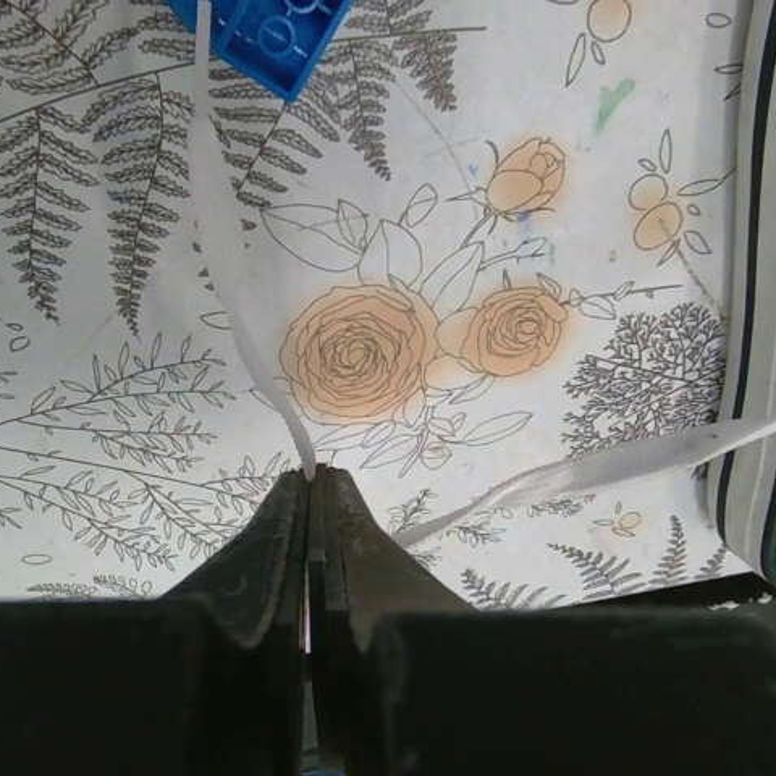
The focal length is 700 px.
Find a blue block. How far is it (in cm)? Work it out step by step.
Location: (270, 36)
Opposite edges: (214, 50), (324, 50)
Span in the image = 324 − 214 = 110 px
Actual span ≈ 1.8 cm
Depth = focal length × actual span / span in the image = 700 × 1.8 / 110 = 11.5 cm
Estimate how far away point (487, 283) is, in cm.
17.1
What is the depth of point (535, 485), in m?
0.20
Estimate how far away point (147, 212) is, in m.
0.15
